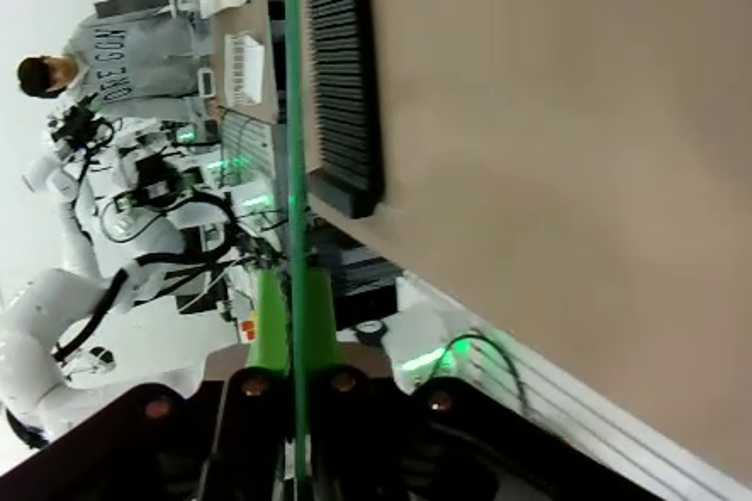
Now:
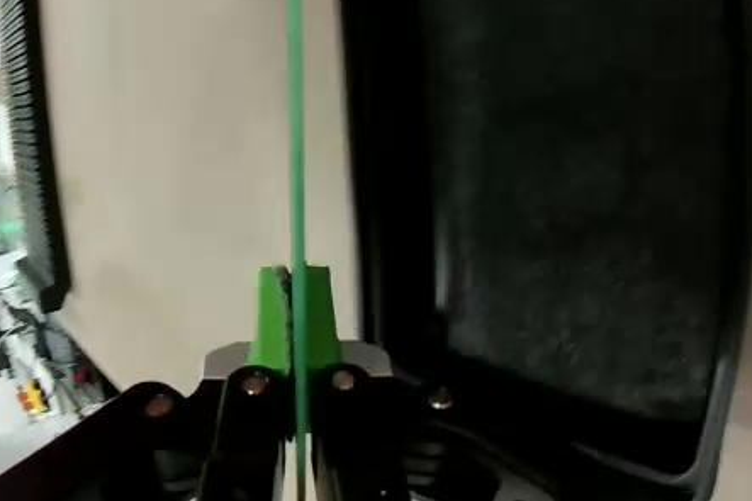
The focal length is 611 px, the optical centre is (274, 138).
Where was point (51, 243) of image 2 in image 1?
[366, 148]
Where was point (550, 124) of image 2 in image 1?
out of view
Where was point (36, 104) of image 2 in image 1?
[359, 9]
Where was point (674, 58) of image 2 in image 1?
out of view
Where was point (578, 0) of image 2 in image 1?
out of view
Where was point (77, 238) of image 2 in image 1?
[402, 141]
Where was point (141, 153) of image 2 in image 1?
[532, 37]
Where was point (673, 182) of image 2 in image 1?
out of view
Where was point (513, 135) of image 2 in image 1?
out of view
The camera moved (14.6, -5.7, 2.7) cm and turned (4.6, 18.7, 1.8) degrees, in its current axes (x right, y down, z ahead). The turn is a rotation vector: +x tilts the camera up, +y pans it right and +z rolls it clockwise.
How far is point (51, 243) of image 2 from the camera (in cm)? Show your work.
In image 1: (366, 148)
Lens distortion: too large to triangulate
Estimated depth ≈ 70.9 cm
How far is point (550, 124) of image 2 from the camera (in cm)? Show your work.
In image 1: out of view, so can't triangulate
Estimated depth ≈ 16.7 cm
